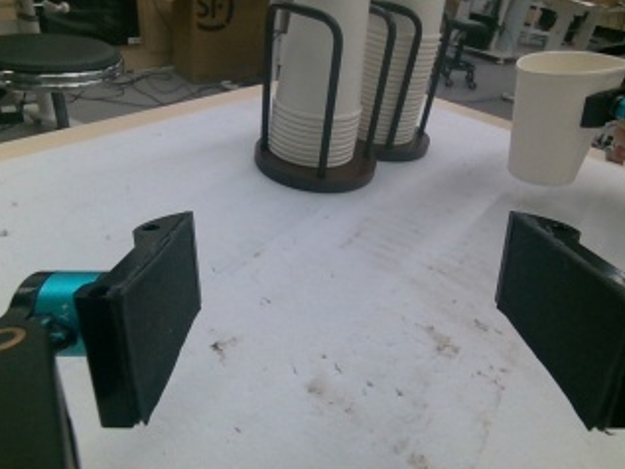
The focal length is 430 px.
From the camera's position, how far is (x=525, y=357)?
0.227m

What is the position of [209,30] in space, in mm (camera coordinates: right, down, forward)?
(-586, -1166, 2431)

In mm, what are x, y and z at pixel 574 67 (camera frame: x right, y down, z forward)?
(221, -141, 359)

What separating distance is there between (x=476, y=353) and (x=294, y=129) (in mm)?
209

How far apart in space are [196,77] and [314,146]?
246.0cm

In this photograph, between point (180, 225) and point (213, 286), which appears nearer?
point (180, 225)

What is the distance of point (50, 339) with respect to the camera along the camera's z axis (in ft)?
0.202

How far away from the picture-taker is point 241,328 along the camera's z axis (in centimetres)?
21.8

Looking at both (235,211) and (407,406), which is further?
(235,211)

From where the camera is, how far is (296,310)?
0.234 meters

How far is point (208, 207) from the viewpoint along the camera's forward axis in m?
0.305

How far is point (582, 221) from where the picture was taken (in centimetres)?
36.6

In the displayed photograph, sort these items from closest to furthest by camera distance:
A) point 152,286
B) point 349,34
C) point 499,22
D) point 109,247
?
1. point 152,286
2. point 109,247
3. point 349,34
4. point 499,22

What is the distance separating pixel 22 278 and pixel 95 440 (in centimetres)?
11.0

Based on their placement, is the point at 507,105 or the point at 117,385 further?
the point at 507,105

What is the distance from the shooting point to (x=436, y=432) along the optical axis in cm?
18.5

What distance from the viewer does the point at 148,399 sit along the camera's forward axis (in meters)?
0.076

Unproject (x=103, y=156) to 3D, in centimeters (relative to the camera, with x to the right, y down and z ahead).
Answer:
(-17.1, -6.4, 34.8)

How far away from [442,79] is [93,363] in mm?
3651

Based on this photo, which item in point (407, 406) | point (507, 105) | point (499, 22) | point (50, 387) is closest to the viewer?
point (50, 387)

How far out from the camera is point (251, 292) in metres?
0.241

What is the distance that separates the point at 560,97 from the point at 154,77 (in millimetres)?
2606

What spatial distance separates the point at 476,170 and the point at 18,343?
426 mm
